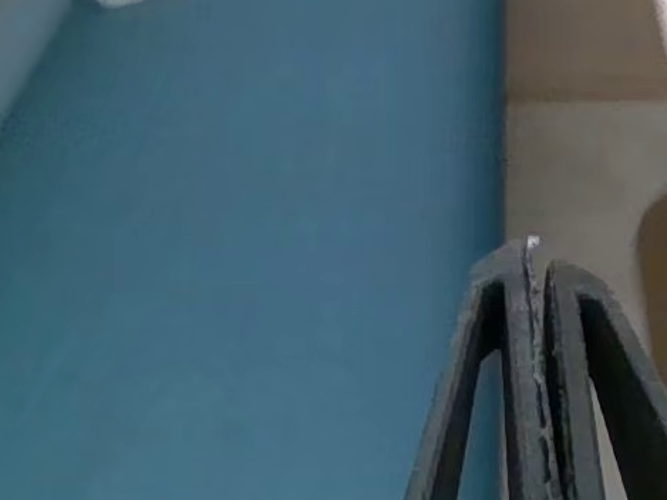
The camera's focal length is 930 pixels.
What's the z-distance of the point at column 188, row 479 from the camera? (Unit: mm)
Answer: The estimated depth of the point at column 188, row 479 from the camera is 681mm.
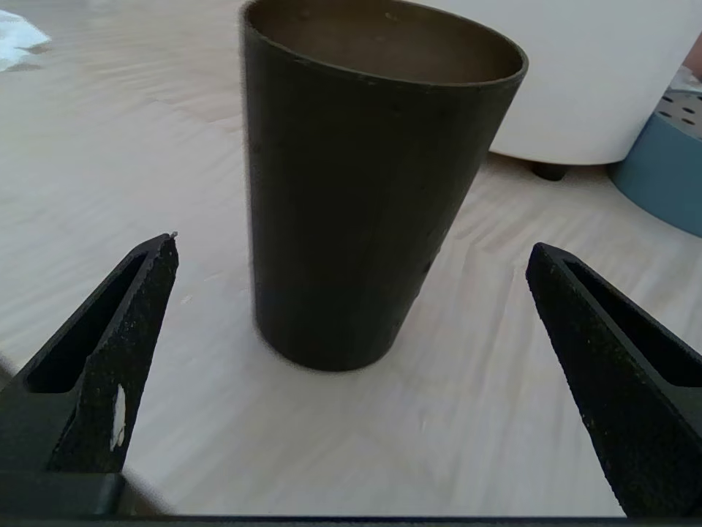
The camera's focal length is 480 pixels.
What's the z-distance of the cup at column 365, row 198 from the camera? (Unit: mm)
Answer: The estimated depth of the cup at column 365, row 198 from the camera is 133mm.
